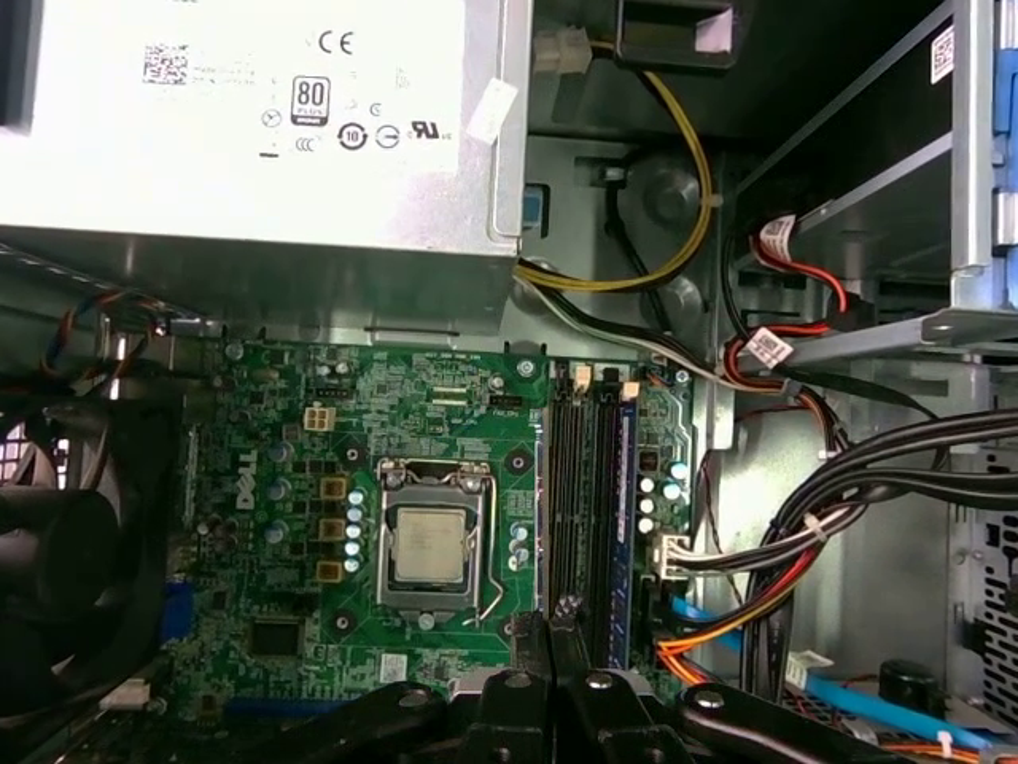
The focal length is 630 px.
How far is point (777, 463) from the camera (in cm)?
30.9
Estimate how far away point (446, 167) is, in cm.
14.8
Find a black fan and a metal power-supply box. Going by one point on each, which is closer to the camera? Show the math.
Black fan: pixel (86, 497), depth ≈ 18.3 cm
Metal power-supply box: pixel (306, 163), depth ≈ 14.6 cm
Compare the depths: 14.6 < 18.3
Closer: metal power-supply box
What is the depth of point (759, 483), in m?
0.308
